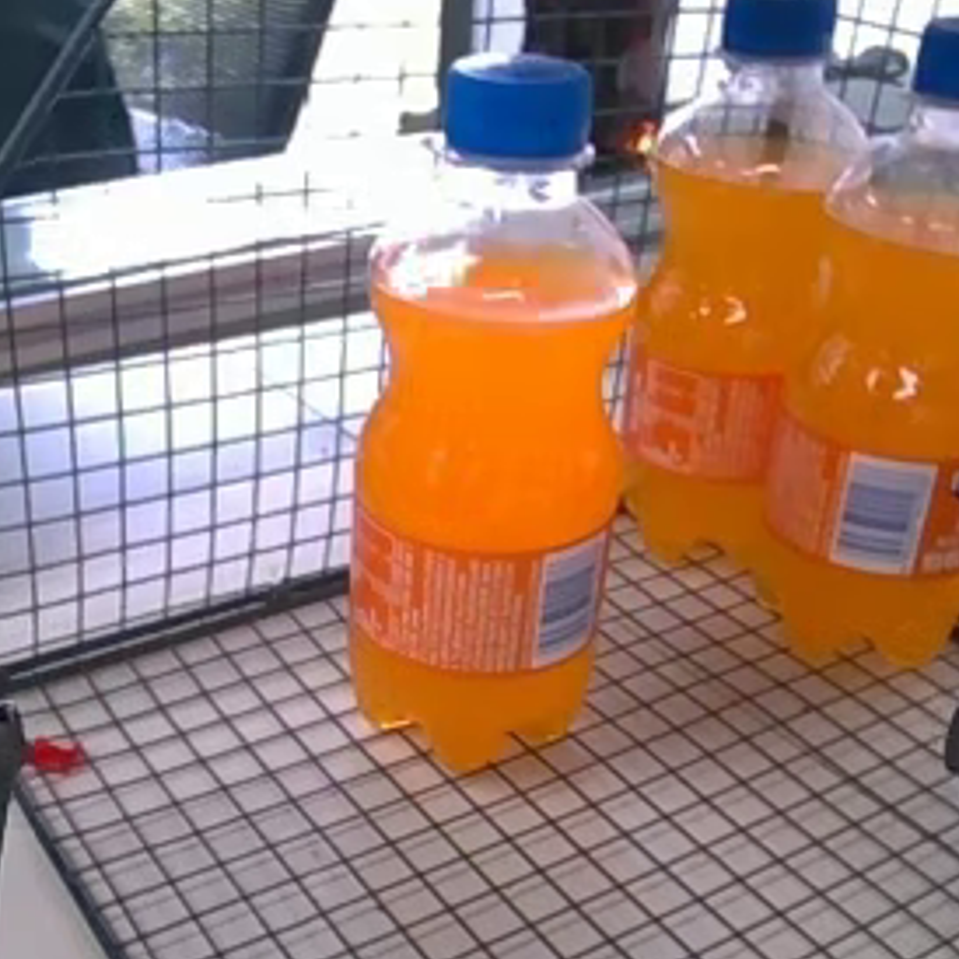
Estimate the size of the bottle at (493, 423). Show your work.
Actual size ≈ 16.1 cm
Opposite edges: (469, 769), (519, 56)
Size in the image = √((519 − 469)² + (769 − 56)²) = 715 px
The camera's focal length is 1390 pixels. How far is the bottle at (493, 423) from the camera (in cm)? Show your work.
Distance = focal length × actual size ÷ size in the image = 1390 × 16.1 ÷ 715 = 31.3 cm
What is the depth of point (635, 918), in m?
0.301
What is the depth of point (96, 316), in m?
0.436
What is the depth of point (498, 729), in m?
0.338
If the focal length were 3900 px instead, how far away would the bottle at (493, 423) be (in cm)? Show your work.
Distance = focal length × actual size ÷ size in the image = 3900 × 16.1 ÷ 715 = 87.8 cm
